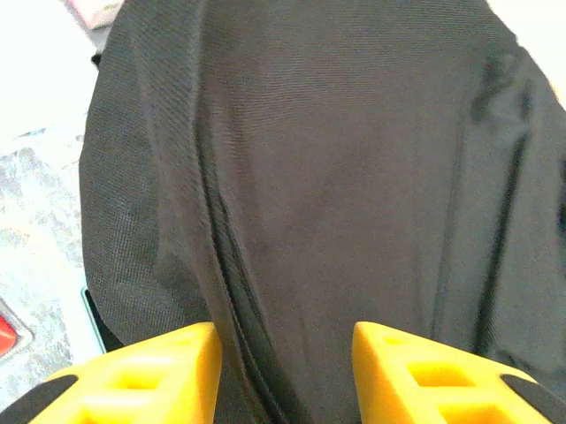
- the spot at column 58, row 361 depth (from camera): 183 millimeters
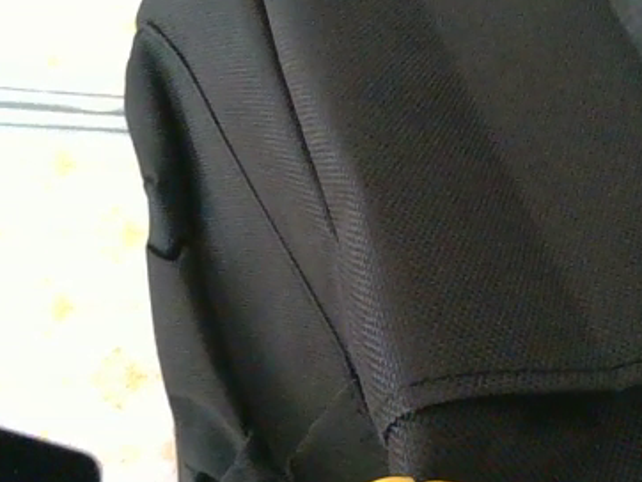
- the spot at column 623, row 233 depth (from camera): 126 millimeters
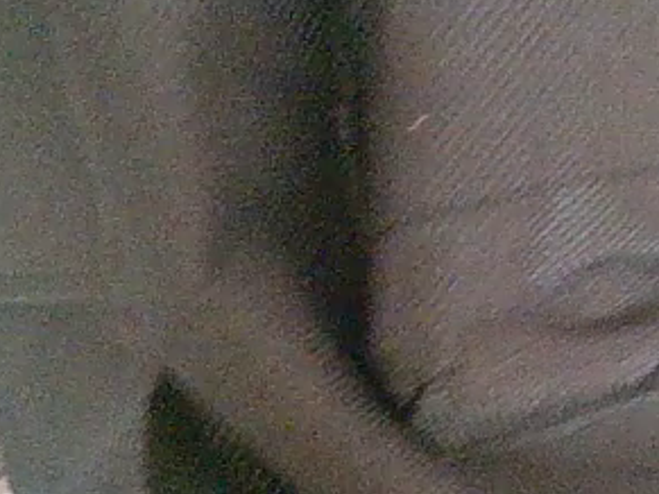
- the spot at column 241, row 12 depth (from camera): 111 millimeters
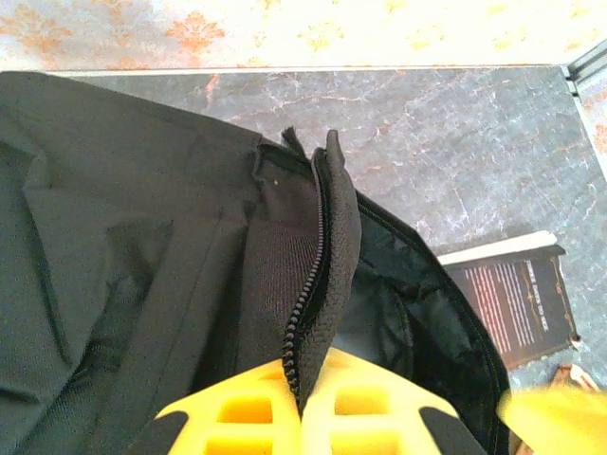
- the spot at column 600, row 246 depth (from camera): 518 millimeters
